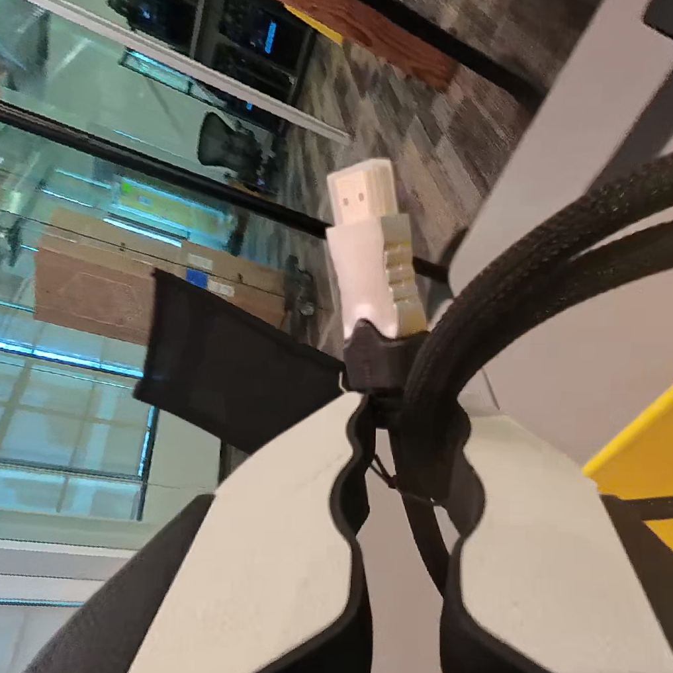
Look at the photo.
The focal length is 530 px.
Q: Nearer to camera: the surface at (484, 100), or the surface at (65, 609)?
A: surface at (484, 100)
Q: Nearer to camera: the surface at (290, 649), or the surface at (403, 54)?
A: surface at (290, 649)
Q: Nearer to camera: the surface at (613, 78), or the surface at (492, 669)?
A: surface at (492, 669)
Q: Tell me the distance from the viewpoint to the surface at (86, 235). (in m) Just the number.
A: 3.64
